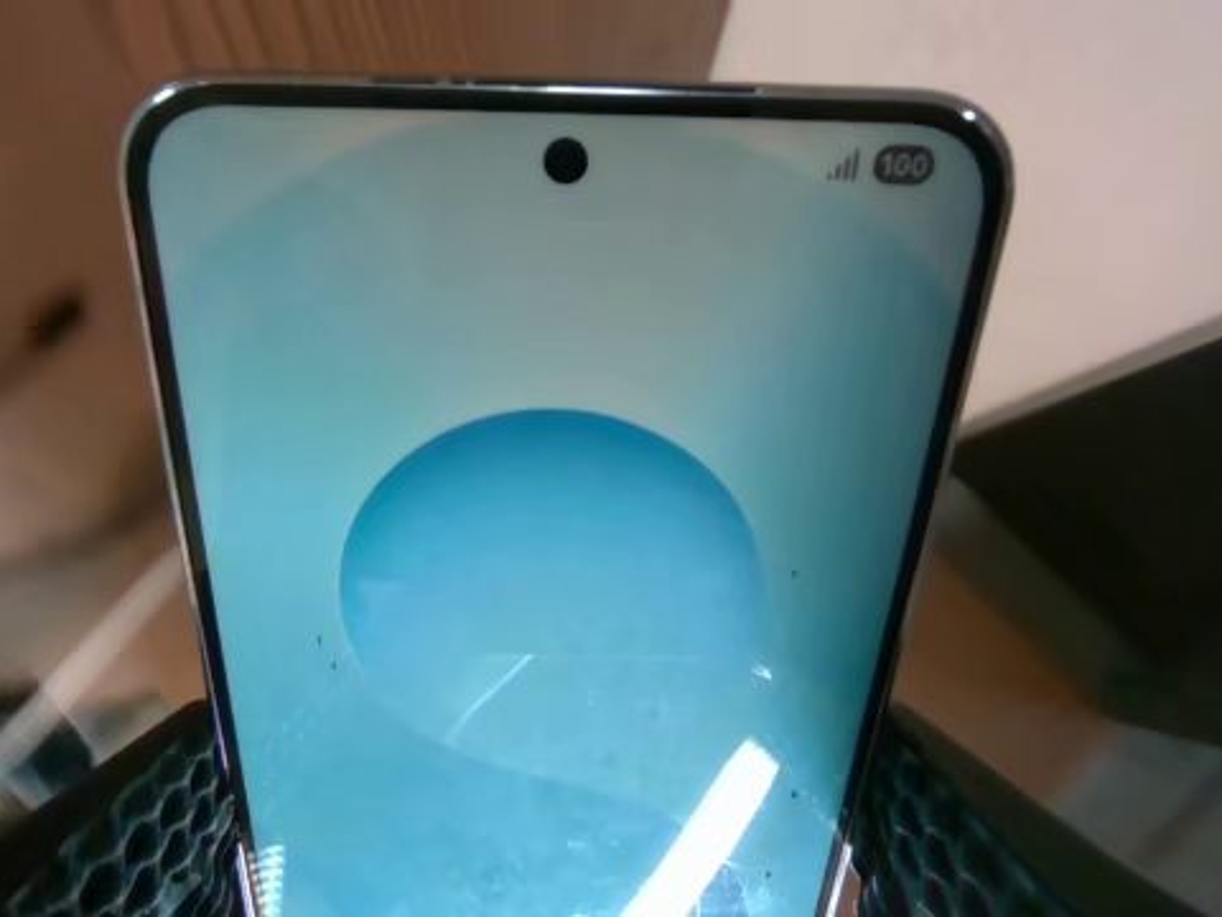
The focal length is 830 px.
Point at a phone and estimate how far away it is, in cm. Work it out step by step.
Pixel: (563, 319)
Edges: (176, 499), (930, 499)
Size in the image = 930 - 176 = 754 px
True size ≈ 7.0 cm
Distance = focal length × true size / size in the image = 830 × 7.0 / 754 = 7.7 cm
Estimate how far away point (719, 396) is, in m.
0.073
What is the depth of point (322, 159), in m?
0.066
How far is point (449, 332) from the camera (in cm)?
7.1
